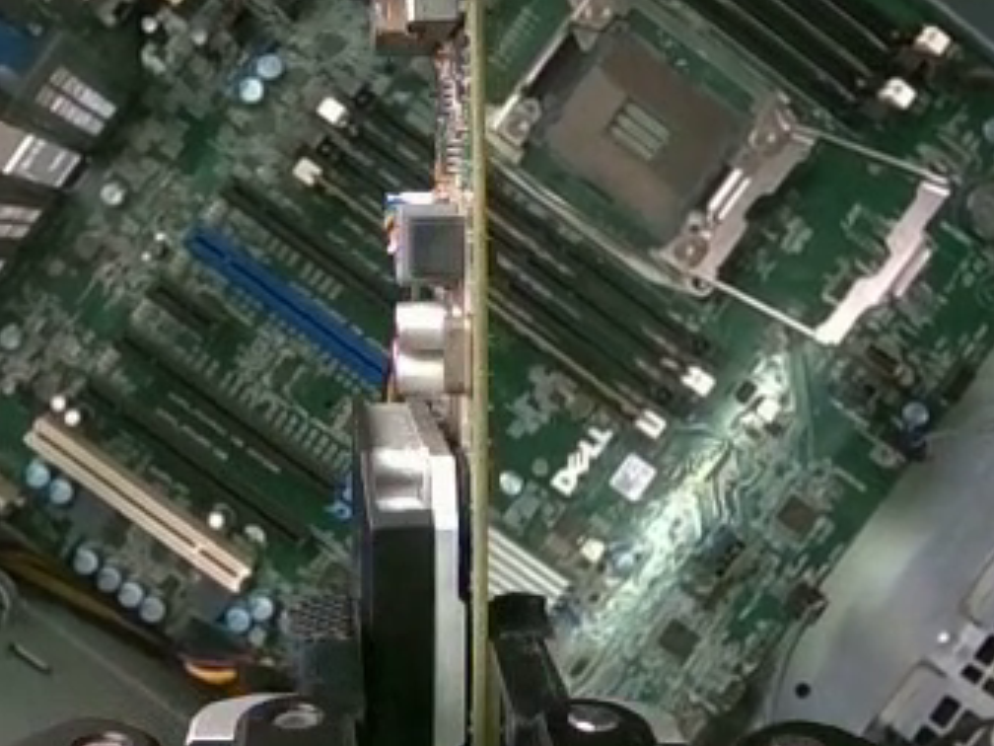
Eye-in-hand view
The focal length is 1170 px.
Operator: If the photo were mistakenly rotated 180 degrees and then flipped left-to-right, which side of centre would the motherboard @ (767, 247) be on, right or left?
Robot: right
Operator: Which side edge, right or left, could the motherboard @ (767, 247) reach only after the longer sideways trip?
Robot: left
